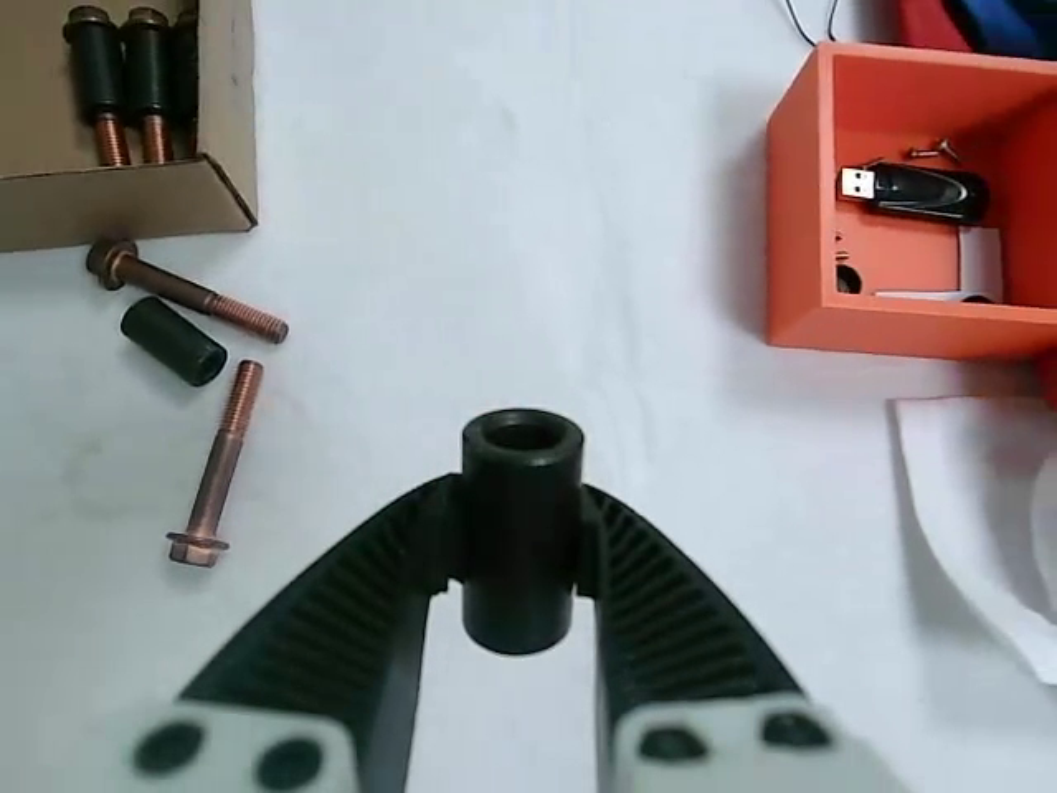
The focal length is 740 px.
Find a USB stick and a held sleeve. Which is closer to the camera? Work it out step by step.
USB stick: at (910, 189), depth ≈ 30.1 cm
Held sleeve: at (522, 481), depth ≈ 12.4 cm
Comparison: 12.4 < 30.1
Answer: held sleeve
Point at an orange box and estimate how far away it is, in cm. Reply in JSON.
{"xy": [892, 322], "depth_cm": 26.2}
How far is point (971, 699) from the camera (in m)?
0.272
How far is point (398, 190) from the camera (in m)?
0.303
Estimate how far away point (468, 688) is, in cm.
26.3
